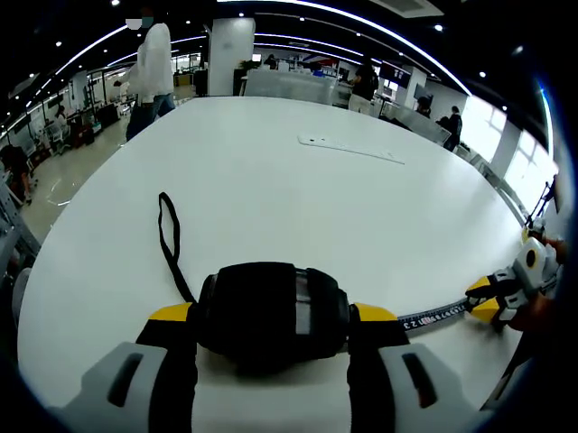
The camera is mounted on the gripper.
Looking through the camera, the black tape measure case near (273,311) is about 7 centimetres away.
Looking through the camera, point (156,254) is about 16 centimetres away.
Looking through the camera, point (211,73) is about 370 centimetres away.
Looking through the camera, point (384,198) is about 28 centimetres away.
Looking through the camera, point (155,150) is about 31 centimetres away.
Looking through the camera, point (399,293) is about 16 centimetres away.
